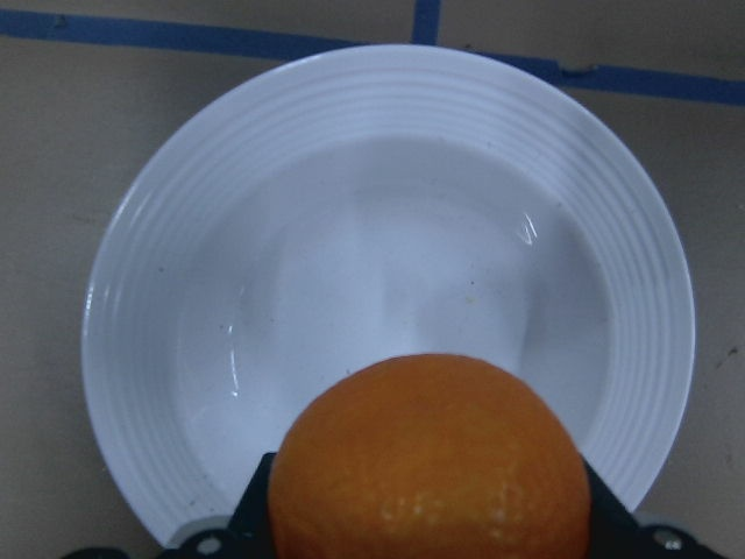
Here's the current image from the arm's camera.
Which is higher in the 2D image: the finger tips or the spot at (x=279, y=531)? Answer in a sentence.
The finger tips are higher in the 2D image.
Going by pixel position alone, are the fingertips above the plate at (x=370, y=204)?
No.
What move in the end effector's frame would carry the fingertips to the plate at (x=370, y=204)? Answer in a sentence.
The hand-frame displacement from the fingertips to the plate at (x=370, y=204) is 1.4 cm to the left, 8.1 cm up and 3.8 cm forward.
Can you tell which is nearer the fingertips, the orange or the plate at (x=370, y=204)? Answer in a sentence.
Comparing the orange with the plate, the fingertips are nearer to the orange.
